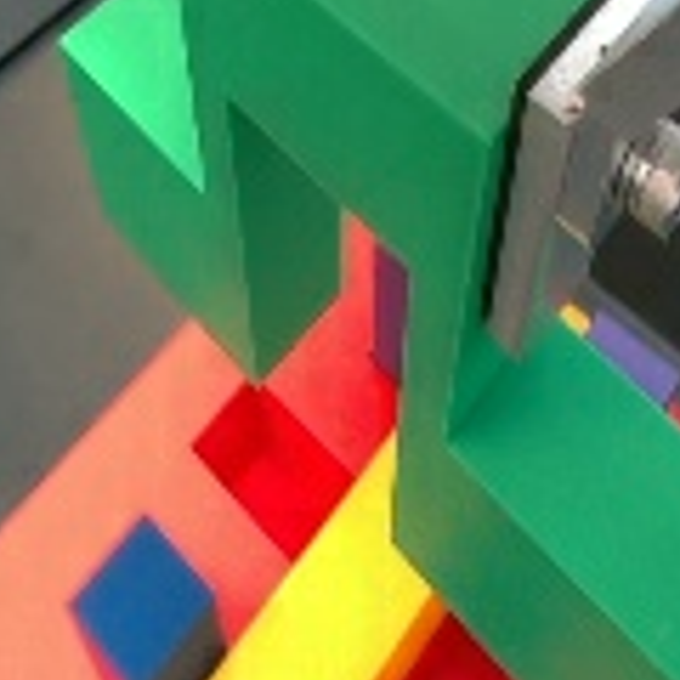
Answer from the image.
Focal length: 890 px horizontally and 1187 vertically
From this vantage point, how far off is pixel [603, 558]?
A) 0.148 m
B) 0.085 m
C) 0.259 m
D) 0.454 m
A)

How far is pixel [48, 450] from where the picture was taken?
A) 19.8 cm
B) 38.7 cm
B)

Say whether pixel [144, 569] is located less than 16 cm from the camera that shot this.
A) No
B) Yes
A)

